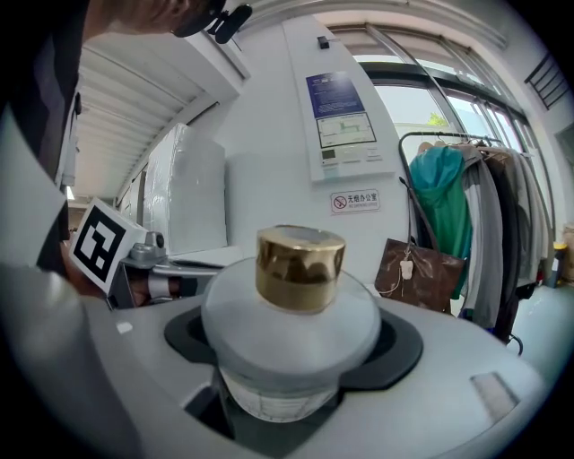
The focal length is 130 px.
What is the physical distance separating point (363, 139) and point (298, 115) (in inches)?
17.54

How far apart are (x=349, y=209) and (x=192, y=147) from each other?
2.912 ft

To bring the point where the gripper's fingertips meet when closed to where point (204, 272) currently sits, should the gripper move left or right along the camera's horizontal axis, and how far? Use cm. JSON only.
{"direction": "left", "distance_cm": 8.4}

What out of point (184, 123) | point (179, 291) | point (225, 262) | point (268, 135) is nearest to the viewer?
point (179, 291)

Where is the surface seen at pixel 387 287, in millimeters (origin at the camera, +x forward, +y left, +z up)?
(483, -433, -263)

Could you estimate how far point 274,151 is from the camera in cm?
77.0

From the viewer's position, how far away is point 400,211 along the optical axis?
53.3cm

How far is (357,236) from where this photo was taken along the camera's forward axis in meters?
0.618

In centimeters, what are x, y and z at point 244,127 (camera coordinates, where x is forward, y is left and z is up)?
(86.3, 33.1, 75.0)

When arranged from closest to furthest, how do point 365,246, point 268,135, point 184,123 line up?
point 365,246 → point 268,135 → point 184,123

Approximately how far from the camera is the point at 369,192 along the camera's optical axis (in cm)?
60.2

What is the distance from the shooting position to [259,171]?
80.1 cm

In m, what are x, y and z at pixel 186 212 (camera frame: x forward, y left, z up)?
(0.553, 0.480, 0.071)

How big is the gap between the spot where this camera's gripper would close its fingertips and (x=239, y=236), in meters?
0.791

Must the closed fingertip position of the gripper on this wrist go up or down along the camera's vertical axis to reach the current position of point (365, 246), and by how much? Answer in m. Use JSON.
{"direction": "down", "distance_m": 0.045}

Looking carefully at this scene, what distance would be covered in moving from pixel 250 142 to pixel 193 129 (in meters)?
0.382

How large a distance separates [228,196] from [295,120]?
670mm

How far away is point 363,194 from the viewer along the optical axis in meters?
0.613

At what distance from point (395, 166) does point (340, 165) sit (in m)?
0.274

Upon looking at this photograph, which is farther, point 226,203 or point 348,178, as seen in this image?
point 226,203

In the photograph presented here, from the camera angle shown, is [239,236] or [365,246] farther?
[239,236]

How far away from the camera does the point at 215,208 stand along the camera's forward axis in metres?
0.725

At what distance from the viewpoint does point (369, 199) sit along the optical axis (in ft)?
1.982

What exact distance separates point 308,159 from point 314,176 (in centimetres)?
13.2

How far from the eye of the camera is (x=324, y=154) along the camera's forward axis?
636 millimetres

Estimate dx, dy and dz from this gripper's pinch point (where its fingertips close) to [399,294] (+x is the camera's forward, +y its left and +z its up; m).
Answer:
(0.324, -0.466, -0.226)
